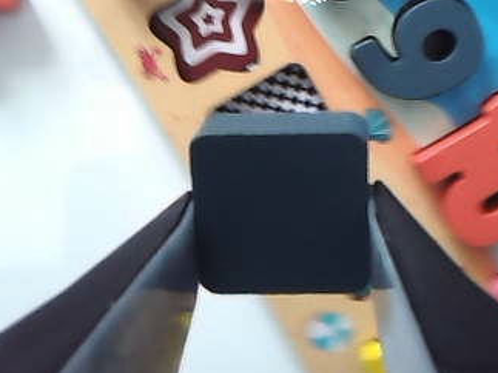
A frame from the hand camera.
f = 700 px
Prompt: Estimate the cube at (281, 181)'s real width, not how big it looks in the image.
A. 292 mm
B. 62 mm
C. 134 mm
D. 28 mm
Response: D. 28 mm

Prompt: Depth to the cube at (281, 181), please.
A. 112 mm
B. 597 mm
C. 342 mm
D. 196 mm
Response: A. 112 mm

